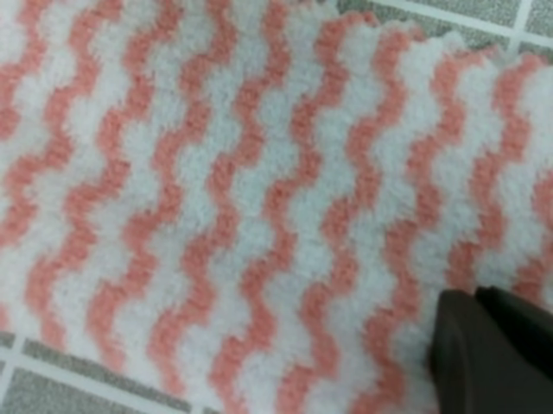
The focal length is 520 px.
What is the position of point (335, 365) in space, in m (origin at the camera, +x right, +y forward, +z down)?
(0.017, 0.134, 0.036)

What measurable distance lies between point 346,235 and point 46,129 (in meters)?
0.084

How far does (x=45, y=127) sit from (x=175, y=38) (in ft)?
0.137

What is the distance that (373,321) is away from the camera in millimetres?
140

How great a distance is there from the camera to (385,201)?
0.410 feet

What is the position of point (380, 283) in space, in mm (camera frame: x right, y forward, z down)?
(30, 141, 16)

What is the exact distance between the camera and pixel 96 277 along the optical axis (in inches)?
5.55

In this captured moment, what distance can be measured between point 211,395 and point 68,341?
4.2 cm

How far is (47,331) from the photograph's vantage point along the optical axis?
144mm

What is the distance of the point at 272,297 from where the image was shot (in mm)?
142

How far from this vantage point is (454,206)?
0.123 meters

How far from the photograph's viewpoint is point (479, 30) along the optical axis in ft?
0.462

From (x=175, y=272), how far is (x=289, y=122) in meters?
0.050

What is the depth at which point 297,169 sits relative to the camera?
128mm

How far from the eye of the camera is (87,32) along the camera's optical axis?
0.138 m

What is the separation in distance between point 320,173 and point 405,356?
0.053 metres

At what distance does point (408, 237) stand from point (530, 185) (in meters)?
0.030

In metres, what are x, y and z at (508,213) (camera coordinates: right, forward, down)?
(0.055, 0.122, -0.002)
